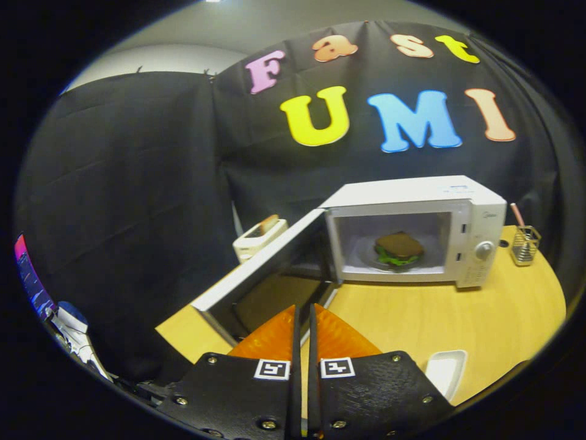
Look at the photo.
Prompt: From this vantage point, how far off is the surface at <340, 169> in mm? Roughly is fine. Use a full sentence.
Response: By my estimate, the surface at <340, 169> is 788 mm from the camera.

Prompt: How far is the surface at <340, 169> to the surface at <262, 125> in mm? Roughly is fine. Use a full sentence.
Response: Going straight from the surface at <340, 169> to the surface at <262, 125> covers 463 mm.

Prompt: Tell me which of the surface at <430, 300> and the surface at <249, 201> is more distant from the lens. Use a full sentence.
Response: Comparing the surface at <430, 300> with the surface at <249, 201>, the object at greater depth is the surface at <249, 201>.

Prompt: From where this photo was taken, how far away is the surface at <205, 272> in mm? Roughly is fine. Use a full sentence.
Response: Looking through the camera, the surface at <205, 272> is about 982 mm away.

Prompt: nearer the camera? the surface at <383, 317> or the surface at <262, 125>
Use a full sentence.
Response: In this photo, of the surface at <383, 317> and the surface at <262, 125>, the one closer to the camera is the surface at <383, 317>.

